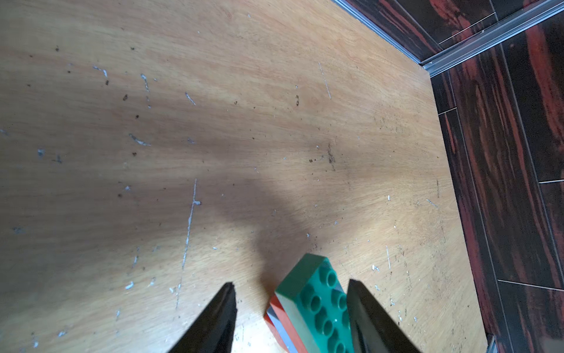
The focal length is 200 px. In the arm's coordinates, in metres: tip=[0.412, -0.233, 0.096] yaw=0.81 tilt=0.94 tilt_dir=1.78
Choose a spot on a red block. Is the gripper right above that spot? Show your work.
Red block: at (296, 342)
Going straight down, the gripper lands at: (225, 268)
Gap right in the picture ≈ 0.036 m
Gap up in the picture ≈ -0.043 m
Picture right, in the arm's axes = (cos(yaw), sin(yaw)) = (cos(0.81), sin(0.81)) = (0.689, 0.724)
Picture up, in the arm's axes = (-sin(yaw), cos(yaw)) = (-0.724, 0.689)
Move = gap right × picture right + gap up × picture up = 0.036 × (0.689, 0.724) + (-0.043) × (-0.724, 0.689) = (0.056, -0.004) m
New position = tip + move = (0.412, -0.233) + (0.056, -0.004) = (0.468, -0.237) m
Length of the move = √(0.056² + (-0.004)²) = 0.056 m
Lined up (within 0.02 m)? 0.056 ≥ 0.02, so no
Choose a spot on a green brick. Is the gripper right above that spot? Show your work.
Green brick: at (310, 294)
Going straight down, the gripper lands at: (225, 268)
Gap right in the picture ≈ 0.025 m
Gap up in the picture ≈ -0.008 m
Picture right, in the arm's axes = (cos(yaw), sin(yaw)) = (cos(0.81), sin(0.81)) = (0.689, 0.724)
Picture up, in the arm's axes = (-sin(yaw), cos(yaw)) = (-0.724, 0.689)
Move = gap right × picture right + gap up × picture up = 0.025 × (0.689, 0.724) + (-0.008) × (-0.724, 0.689) = (0.023, 0.013) m
New position = tip + move = (0.412, -0.233) + (0.023, 0.013) = (0.435, -0.220) m
Length of the move = √(0.023² + 0.013²) = 0.026 m
Lined up (within 0.02 m)? 0.026 ≥ 0.02, so no
